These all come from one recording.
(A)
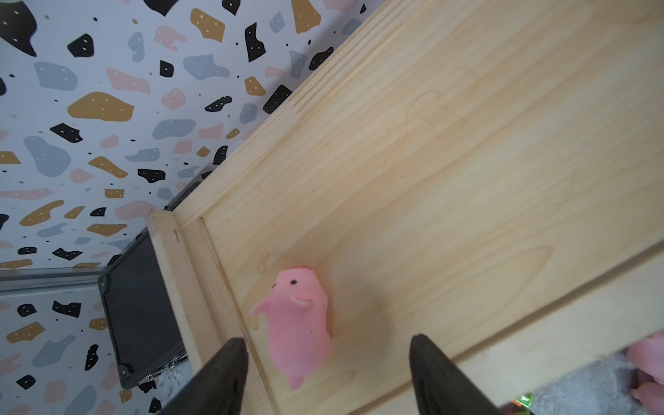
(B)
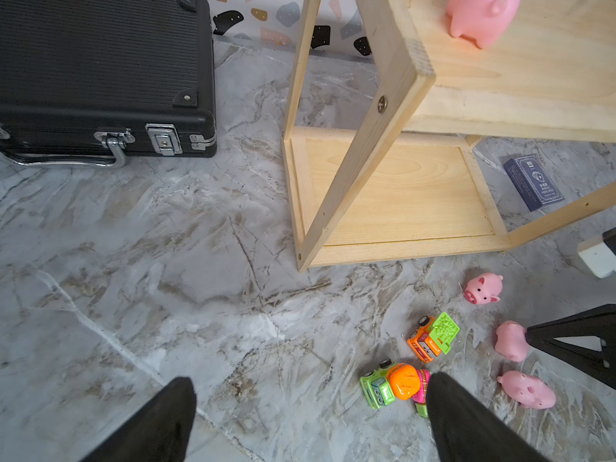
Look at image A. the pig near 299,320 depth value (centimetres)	11.1
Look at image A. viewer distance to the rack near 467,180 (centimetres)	11.4
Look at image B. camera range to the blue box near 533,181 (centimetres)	42.3
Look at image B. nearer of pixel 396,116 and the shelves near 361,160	pixel 396,116
